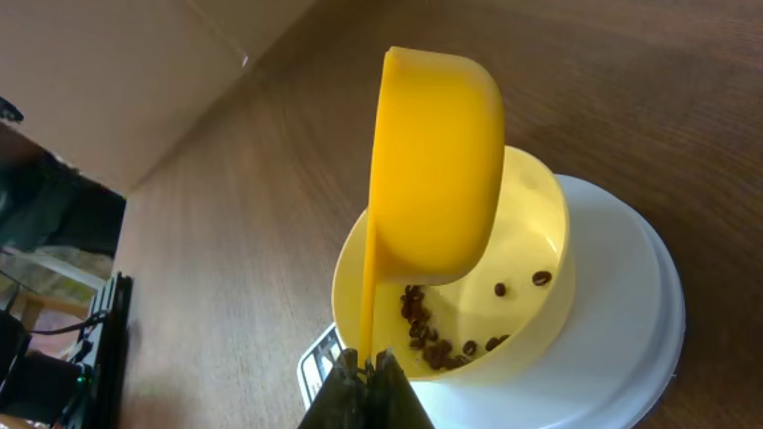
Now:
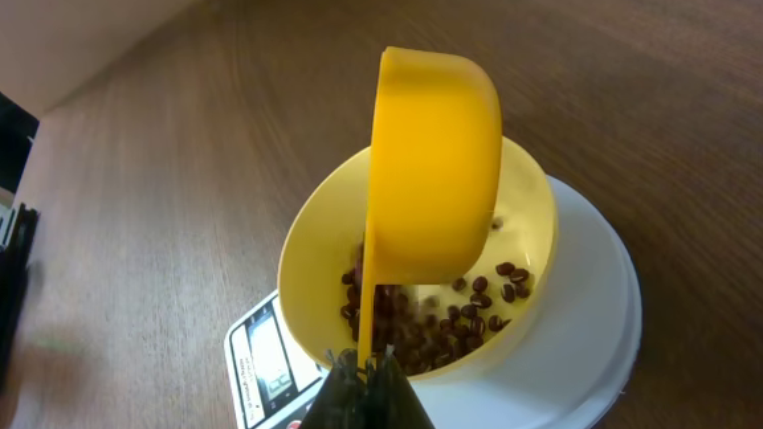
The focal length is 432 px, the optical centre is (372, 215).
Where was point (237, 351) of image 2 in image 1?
[309, 379]
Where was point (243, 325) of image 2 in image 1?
[311, 354]
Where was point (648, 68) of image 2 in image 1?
[665, 58]
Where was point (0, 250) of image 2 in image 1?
[105, 314]
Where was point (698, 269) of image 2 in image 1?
[741, 246]
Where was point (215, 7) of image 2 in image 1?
[261, 75]
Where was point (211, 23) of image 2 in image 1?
[259, 90]
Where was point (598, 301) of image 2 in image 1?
[630, 287]
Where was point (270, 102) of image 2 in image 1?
[317, 151]
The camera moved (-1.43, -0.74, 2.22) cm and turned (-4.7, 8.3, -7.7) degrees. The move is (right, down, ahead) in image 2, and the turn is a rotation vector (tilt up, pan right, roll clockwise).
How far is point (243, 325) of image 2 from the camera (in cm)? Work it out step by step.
Same point in image 1: (311, 354)
Lens distortion: small
Corrected for the turn = (311, 354) rotated by (4.7, -8.3, 7.7) degrees = (231, 306)
Shift in y = 306 − 325 = -19 px
Pixels from centre = 306 − 215 = 91 px
Depth = (focal length × move down − pixels from centre × move ahead) / shift = (432 × (-0.74) − 91 × 2.22) / (-19) = (-319.68 − 202.02) / (-19) = -521.7 / (-19) = 27.5 cm
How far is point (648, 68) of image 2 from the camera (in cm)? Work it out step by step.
Same point in image 1: (665, 58)
Lens distortion: small
Corrected for the turn = (665, 58) rotated by (4.7, -8.3, 7.7) degrees = (607, 67)
Shift in x = 607 − 648 = -41 px
Pixels from centre = 607 − 372 = 235 px
Depth = (focal length × move right − pixels from centre × move ahead) / shift = (432 × (-1.43) − 235 × 2.22) / (-41) = (-617.76 − 521.7) / (-41) = -1139.46 / (-41) = 27.8 cm
